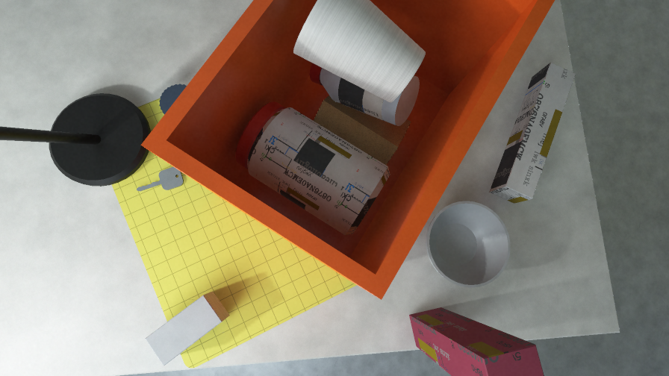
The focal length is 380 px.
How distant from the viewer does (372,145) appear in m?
0.42

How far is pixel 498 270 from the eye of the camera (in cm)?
45.5

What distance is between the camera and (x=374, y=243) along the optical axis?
354 millimetres

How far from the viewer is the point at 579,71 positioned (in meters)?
1.42

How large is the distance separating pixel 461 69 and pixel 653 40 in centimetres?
152.4

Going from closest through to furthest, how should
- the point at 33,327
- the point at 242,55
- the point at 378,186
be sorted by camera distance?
1. the point at 242,55
2. the point at 378,186
3. the point at 33,327

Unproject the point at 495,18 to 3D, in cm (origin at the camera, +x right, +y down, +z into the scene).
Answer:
(15.7, -16.6, 37.2)

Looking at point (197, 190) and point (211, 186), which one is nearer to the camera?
point (211, 186)

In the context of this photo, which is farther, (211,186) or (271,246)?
(271,246)

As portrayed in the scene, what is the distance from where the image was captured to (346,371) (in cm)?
117.6

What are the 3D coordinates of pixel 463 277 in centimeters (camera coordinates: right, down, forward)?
(16.0, 11.0, 47.1)

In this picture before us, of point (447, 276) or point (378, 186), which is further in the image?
point (447, 276)

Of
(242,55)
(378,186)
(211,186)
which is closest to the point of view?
(211,186)

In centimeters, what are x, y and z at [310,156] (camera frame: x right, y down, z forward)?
(-2.3, -3.1, 36.6)

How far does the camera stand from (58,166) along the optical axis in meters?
0.46

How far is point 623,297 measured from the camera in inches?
50.40

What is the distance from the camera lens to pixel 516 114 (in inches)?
21.05

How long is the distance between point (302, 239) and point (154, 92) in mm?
359

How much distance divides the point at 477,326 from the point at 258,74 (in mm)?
315

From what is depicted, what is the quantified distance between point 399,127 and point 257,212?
240mm

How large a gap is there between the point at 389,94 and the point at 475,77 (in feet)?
0.36

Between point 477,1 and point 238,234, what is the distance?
36.9 centimetres

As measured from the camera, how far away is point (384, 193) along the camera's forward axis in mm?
497
